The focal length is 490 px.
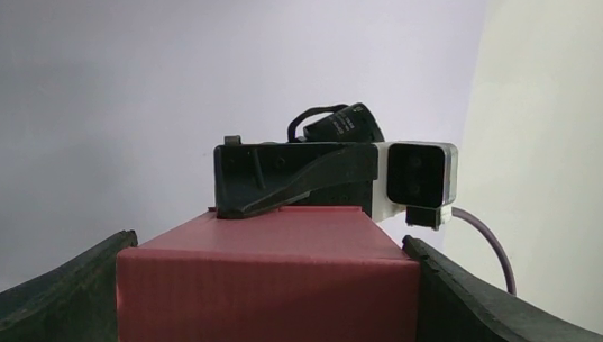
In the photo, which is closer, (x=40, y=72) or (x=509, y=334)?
(x=509, y=334)

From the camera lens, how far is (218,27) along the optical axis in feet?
2.28

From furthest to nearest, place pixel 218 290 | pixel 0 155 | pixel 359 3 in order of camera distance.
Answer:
pixel 359 3
pixel 0 155
pixel 218 290

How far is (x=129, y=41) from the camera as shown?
0.65 metres

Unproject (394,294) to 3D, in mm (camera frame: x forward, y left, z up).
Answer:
(121, -23, -31)

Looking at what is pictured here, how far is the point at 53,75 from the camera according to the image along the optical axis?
0.63 meters

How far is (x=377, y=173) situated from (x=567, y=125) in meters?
1.01

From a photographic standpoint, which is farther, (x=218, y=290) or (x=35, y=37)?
(x=35, y=37)

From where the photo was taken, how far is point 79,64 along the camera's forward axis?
0.64 meters

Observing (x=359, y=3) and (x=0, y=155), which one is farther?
(x=359, y=3)

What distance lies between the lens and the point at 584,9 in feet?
3.37

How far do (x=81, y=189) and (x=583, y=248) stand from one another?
1274mm

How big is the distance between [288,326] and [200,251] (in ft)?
0.10

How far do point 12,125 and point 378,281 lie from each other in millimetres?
652

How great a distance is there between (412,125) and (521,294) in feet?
2.27

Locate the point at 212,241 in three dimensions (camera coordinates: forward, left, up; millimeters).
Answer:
(140, 26, -20)

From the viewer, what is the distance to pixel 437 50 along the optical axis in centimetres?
87.2

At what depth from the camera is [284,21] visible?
732mm

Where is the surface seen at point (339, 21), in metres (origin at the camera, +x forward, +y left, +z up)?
(0.771, -0.060, 0.233)

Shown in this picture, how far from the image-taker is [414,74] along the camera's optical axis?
868 mm

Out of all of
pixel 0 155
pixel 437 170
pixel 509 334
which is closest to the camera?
pixel 509 334

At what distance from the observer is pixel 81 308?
9.8 cm

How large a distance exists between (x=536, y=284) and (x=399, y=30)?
0.86m
